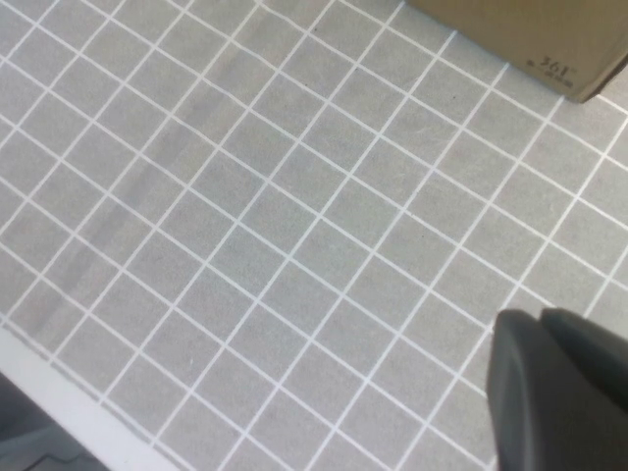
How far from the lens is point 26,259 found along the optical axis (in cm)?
44.5

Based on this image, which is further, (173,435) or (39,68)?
(39,68)

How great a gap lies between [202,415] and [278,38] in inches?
11.58

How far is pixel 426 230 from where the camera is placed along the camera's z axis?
432mm

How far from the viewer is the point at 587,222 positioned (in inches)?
16.75

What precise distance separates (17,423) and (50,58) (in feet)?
0.93

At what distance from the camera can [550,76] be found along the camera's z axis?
1.427 feet

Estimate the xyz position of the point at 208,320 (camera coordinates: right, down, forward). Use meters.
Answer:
(-0.070, 0.056, 0.426)

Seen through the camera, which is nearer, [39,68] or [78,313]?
[78,313]

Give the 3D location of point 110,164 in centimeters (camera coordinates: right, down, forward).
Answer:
(-15.1, -6.1, 45.8)

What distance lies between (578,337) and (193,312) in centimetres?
35.2

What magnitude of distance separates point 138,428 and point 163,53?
0.946 feet

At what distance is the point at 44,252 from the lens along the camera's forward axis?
44.5 centimetres

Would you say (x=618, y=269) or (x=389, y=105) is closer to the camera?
(x=618, y=269)

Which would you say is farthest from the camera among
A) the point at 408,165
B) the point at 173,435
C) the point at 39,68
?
the point at 39,68

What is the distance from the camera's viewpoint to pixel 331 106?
1.503ft

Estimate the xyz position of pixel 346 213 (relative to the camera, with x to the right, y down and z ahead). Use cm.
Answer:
(3.0, -2.2, 43.8)

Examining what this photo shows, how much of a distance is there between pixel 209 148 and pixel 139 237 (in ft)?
0.28

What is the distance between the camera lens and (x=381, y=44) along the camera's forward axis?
46.7 cm

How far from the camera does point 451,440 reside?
398 mm

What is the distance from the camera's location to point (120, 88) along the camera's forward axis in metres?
0.47

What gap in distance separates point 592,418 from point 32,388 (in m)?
0.42

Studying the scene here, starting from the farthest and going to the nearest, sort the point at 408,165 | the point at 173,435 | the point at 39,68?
the point at 39,68
the point at 408,165
the point at 173,435
